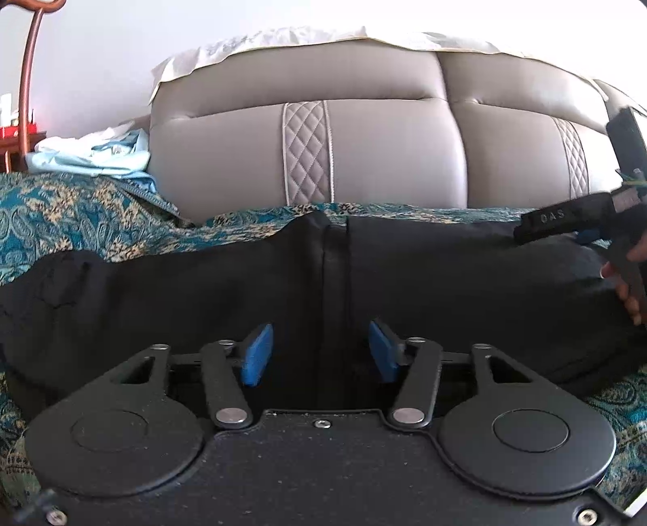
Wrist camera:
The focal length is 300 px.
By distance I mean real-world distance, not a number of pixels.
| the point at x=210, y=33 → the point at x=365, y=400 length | 99.6 cm |
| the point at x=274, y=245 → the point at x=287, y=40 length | 53.9 cm |
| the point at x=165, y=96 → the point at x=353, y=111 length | 43.5 cm |
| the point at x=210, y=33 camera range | 68.9 cm |
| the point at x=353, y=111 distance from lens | 54.7 cm |
